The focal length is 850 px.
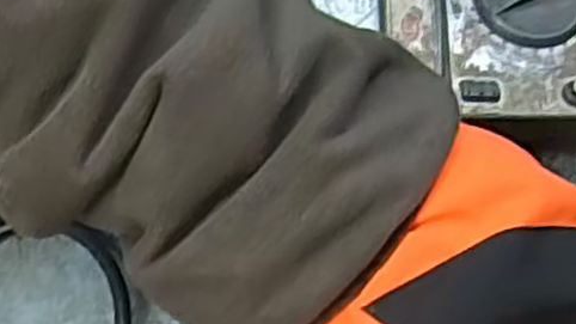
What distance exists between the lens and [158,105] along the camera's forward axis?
0.721 feet

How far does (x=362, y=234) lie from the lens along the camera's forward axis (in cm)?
23.5

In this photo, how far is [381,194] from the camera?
0.24 m

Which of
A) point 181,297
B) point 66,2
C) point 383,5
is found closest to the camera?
point 66,2

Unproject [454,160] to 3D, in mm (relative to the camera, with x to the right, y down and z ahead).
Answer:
(49, 0, 254)

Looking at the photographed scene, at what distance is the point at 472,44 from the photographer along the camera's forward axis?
34.8 cm

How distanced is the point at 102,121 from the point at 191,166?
26 millimetres

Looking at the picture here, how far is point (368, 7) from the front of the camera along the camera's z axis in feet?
1.14

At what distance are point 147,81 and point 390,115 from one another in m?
0.07

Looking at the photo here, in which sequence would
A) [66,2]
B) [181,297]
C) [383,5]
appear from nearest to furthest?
[66,2] → [181,297] → [383,5]

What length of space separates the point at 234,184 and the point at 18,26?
0.07m

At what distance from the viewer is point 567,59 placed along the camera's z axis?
1.139ft

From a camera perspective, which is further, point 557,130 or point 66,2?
point 557,130

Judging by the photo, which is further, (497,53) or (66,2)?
(497,53)

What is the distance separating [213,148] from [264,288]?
43mm

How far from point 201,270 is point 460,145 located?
8.6cm

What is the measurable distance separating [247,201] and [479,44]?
0.16 meters

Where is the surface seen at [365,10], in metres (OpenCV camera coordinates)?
(0.031, -0.062, 0.348)

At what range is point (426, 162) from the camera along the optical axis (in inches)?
9.54

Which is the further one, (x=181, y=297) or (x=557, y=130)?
(x=557, y=130)

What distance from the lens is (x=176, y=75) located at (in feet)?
0.71

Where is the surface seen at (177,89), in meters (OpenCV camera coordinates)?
(-0.028, -0.018, 0.217)

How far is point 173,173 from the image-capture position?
0.739 feet
